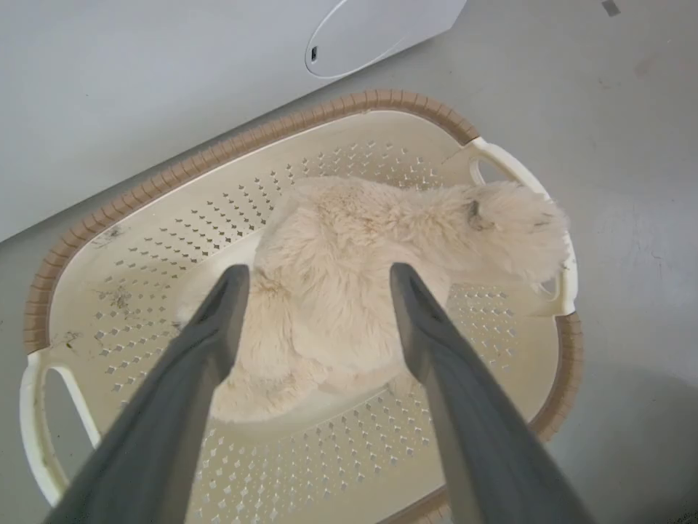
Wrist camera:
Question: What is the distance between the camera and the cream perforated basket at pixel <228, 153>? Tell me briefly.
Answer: Looks like 20.4 cm.

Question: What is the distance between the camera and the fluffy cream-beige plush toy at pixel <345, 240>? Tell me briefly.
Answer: Looks like 17.2 cm.

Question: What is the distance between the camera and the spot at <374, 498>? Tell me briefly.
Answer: Looks like 23.1 cm.

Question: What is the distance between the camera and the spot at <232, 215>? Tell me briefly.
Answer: Looks like 28.0 cm.

